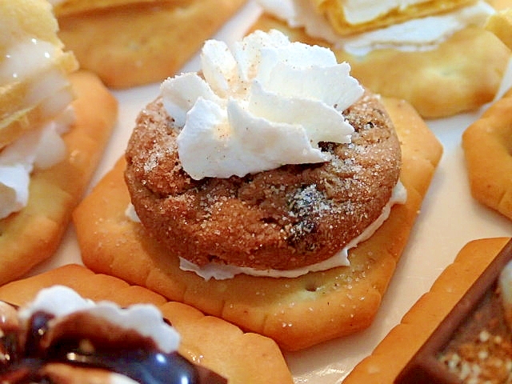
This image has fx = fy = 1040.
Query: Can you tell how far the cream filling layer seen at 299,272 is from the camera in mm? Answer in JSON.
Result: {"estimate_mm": 166}
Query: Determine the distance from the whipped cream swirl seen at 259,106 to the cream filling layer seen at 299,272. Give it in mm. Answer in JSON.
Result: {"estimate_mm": 27}
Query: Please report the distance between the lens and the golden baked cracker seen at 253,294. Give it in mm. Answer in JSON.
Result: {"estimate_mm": 165}
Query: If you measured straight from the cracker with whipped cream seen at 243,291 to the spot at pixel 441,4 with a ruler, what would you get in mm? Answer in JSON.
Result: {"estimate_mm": 73}
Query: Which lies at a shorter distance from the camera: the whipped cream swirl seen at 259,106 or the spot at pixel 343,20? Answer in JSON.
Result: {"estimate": "whipped cream swirl seen at 259,106"}
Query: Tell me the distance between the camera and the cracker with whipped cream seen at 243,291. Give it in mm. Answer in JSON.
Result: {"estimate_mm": 166}
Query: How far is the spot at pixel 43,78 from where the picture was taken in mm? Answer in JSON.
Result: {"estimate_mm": 178}
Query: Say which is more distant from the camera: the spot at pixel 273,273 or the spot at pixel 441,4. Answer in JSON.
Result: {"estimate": "spot at pixel 441,4"}
